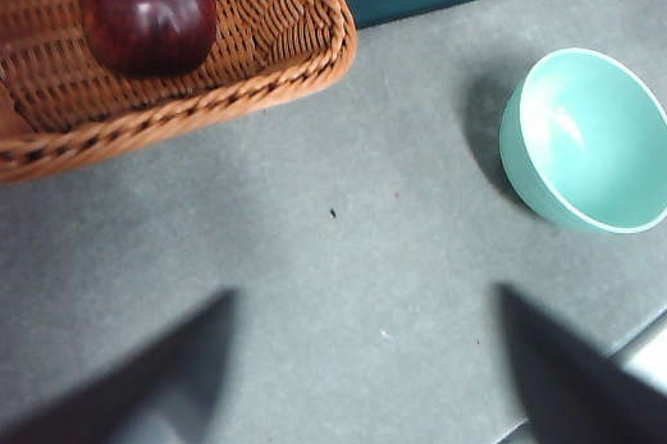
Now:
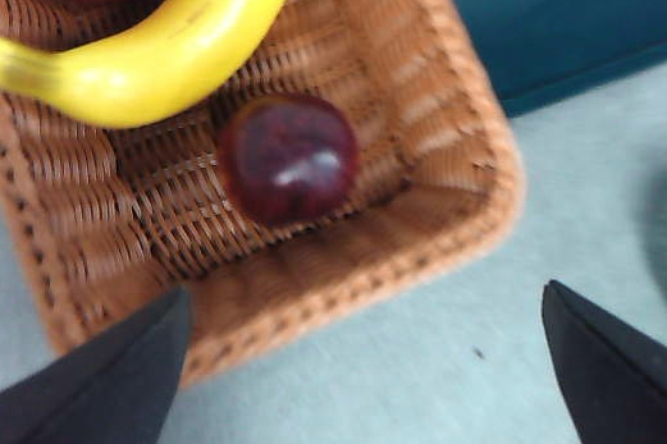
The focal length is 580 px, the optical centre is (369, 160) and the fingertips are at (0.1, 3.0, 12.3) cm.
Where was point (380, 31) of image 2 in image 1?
out of view
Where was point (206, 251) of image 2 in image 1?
[72, 110]
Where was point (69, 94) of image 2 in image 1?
out of view
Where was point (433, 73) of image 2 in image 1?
out of view
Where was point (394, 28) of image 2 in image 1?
out of view
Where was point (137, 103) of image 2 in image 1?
out of view
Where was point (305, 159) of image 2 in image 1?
out of view
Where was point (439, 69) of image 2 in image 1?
out of view
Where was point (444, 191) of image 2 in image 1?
[292, 55]
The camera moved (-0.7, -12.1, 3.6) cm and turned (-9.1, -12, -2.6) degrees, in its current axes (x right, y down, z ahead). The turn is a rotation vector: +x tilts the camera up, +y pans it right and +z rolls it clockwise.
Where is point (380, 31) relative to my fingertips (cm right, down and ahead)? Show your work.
In image 1: out of view, so can't triangulate
Depth by eye ≈ 28.6 cm
Right of the camera = (x - centre x) * depth / focal length = (380 - 369) * 28.6 / 580 = 0.5 cm
Down from the camera = (y - centre y) * depth / focal length = (31 - 160) * 28.6 / 580 = -6.4 cm
From the fingertips = (right, down, depth) - fingertips = (0.5, -6.4, 28.6) - (0.1, 3.0, 12.3) = (0.4, -9.4, 16.3) cm
Between the fingers? no
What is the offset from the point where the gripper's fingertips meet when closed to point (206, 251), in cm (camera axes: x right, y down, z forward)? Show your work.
In image 1: (72, 110)
Lens distortion: small
Without the rotation = (72, 110) rotated by (9.1, 12, 2.6) degrees = (211, 12)
Shift in y = 12 - 251 = -239 px
Pixels from centre = 12 - 160 = -148 px
Depth = (focal length * move down - pixels from centre * move ahead) / shift = (580 * (-12.1) - (-148) * 3.6) / (-239) = (-7018 - (-532.8)) / (-239) = -6485.2 / (-239) = 27.1 cm
Right of the camera = (x - centre x) * depth / focal length = (206 - 369) * 27.1 / 580 = -7.6 cm
Down from the camera = (y - centre y) * depth / focal length = (251 - 160) * 27.1 / 580 = 4.3 cm
From the fingertips = (right, down, depth) - fingertips = (-7.6, 4.3, 27.1) - (0.1, 3.0, 12.3) = (-7.7, 1.3, 14.8) cm
Between the fingers? no
